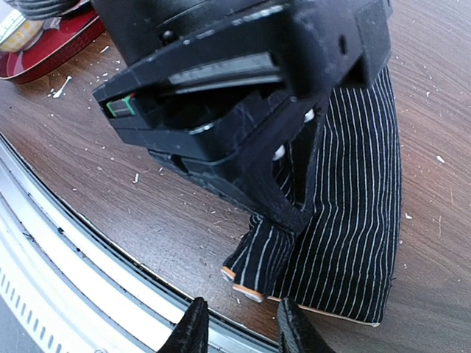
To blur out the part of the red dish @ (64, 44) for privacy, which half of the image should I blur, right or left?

left

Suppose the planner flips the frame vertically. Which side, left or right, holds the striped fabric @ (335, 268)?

right

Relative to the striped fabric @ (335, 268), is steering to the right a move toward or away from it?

toward

